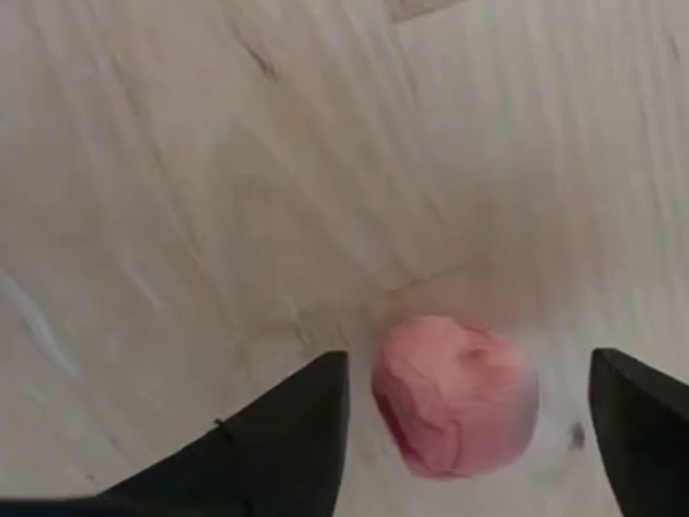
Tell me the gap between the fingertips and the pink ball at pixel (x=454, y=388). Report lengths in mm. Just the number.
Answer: 11
